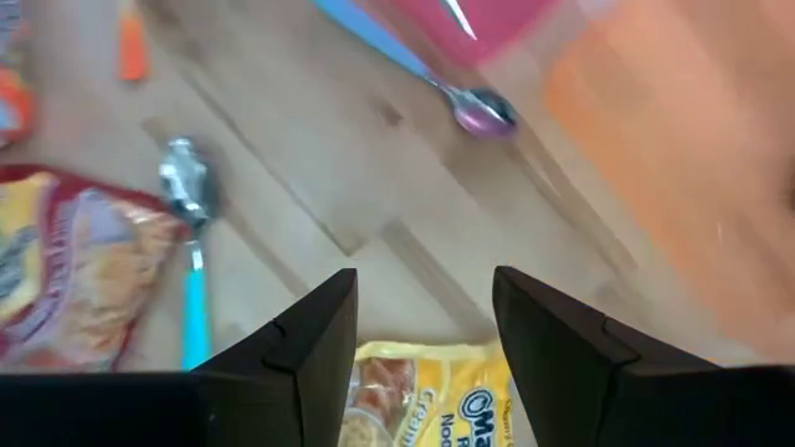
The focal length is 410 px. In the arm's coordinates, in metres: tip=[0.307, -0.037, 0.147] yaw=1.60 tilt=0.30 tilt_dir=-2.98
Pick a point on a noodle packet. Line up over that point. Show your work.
Noodle packet: pixel (429, 391)
Going straight down, the gripper lands at: (421, 234)
Gap right in the image ≈ 0.004 m
Gap up in the image ≈ -0.093 m
Image right, in the arm's axes = (cos(yaw), sin(yaw)) = (cos(1.60), sin(1.60)) = (-0.029, 1.000)
Image up, in the arm's axes = (-sin(yaw), cos(yaw)) = (-1.000, -0.029)
Move = gap right × image right + gap up × image up = 0.004 × (-0.029, 1.000) + (-0.093) × (-1.000, -0.029) = (0.093, 0.007) m
Target = tip + move = (0.307, -0.037) + (0.093, 0.007) = (0.400, -0.030) m
Distance to move = √(0.093² + 0.007²) = 0.093 m
Lined up already (within 0.02 m)? 0.093 ≥ 0.02, so no
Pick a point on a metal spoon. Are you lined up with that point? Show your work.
Metal spoon: pixel (186, 174)
Going straight down, the gripper lands at: (421, 234)
Gap right in the image ≈ -0.144 m
Gap up in the image ≈ 0.038 m
Image right, in the arm's axes = (cos(yaw), sin(yaw)) = (cos(1.60), sin(1.60)) = (-0.029, 1.000)
Image up, in the arm's axes = (-sin(yaw), cos(yaw)) = (-1.000, -0.029)
Move = gap right × image right + gap up × image up = -0.144 × (-0.029, 1.000) + 0.038 × (-1.000, -0.029) = (-0.034, -0.145) m
Target = tip + move = (0.307, -0.037) + (-0.034, -0.145) = (0.273, -0.182) m
Distance to move = √((-0.034)² + (-0.145)²) = 0.149 m
Lined up (within 0.02 m)? 0.149 ≥ 0.02, so no
